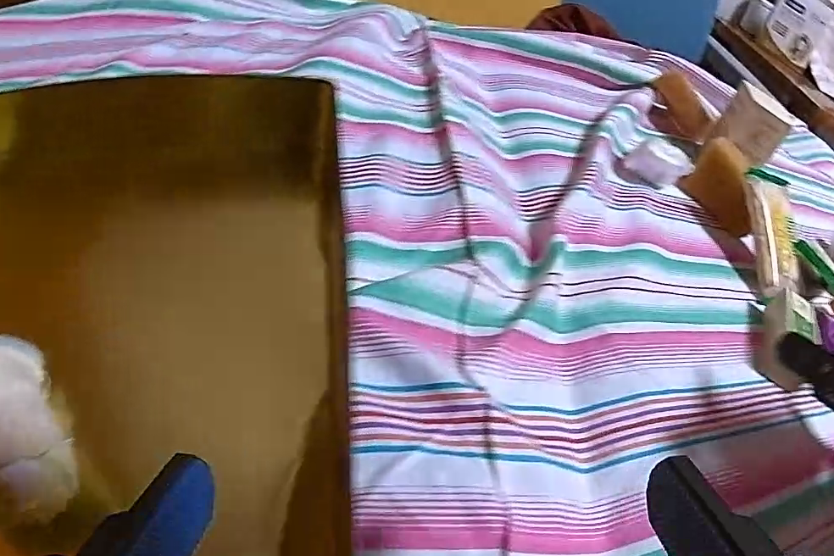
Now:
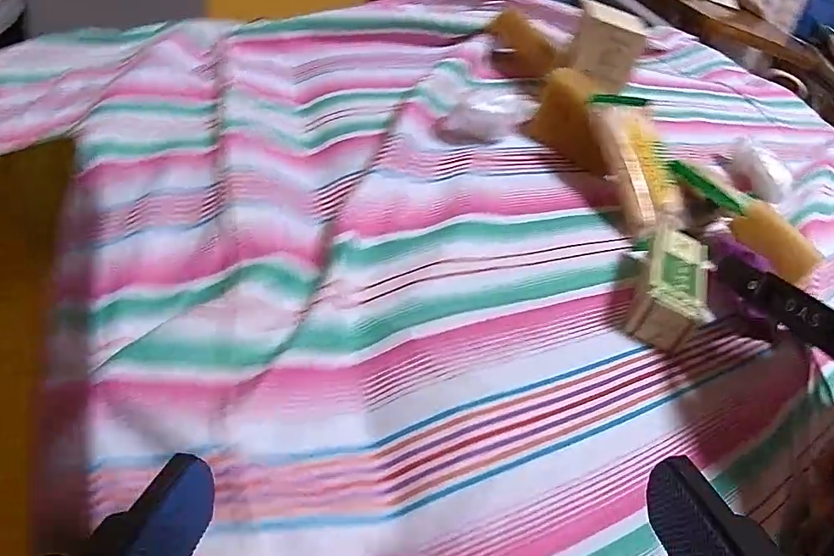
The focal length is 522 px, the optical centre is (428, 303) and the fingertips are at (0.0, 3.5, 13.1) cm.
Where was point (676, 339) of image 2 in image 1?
[790, 380]
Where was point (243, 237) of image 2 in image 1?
[475, 217]
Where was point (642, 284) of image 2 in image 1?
[769, 332]
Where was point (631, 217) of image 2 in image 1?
[763, 276]
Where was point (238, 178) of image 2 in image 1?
[464, 164]
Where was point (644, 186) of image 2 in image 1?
[775, 253]
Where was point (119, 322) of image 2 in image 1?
[357, 261]
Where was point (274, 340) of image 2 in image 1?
[506, 309]
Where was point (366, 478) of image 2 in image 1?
[570, 436]
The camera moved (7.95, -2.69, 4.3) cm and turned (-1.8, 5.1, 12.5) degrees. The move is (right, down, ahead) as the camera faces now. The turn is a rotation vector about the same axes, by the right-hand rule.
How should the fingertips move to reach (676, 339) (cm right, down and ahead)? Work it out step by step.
Match in image 1: (790, 380)
Lens distortion: too large to triangulate
Depth by eye ≈ 24.7 cm
Right of the camera ≈ 12.8 cm
Down from the camera ≈ 1.8 cm
From the fingertips = (right, down, depth) − fingertips = (12.8, 1.8, 24.7) − (0.0, 3.5, 13.1) = (12.8, -1.7, 11.6) cm
Would the fingertips close on that exact spot? no
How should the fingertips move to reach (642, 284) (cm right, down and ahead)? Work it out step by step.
Match in image 1: (769, 332)
Lens distortion: too large to triangulate
Depth by eye ≈ 25.8 cm
Right of the camera ≈ 11.3 cm
Down from the camera ≈ -1.0 cm
From the fingertips = (right, down, depth) − fingertips = (11.3, -1.0, 25.8) − (0.0, 3.5, 13.1) = (11.3, -4.5, 12.7) cm
Would the fingertips close on that exact spot? no
